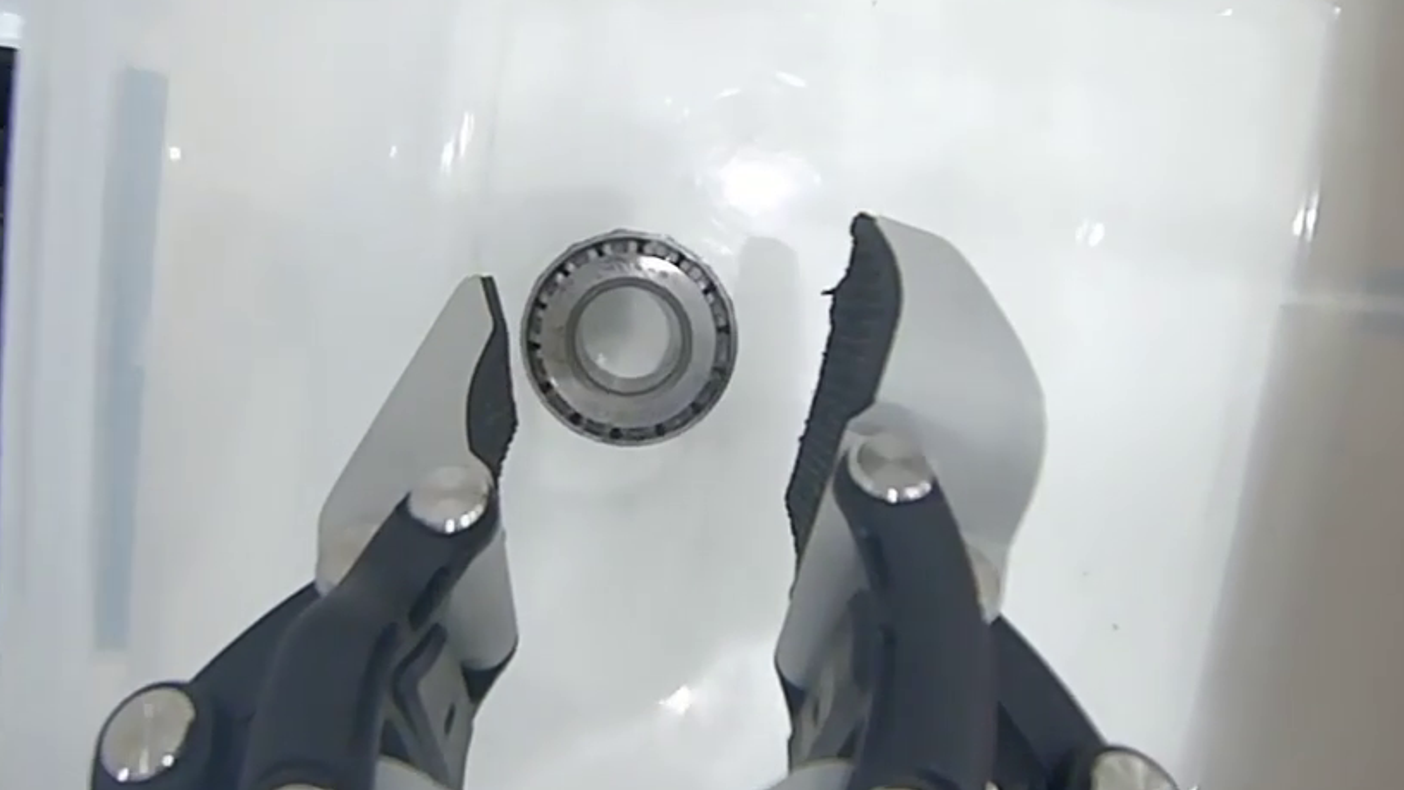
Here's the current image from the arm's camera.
Is the small steel bearing's width bigger than 3 in? Return JSON. -> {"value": false}
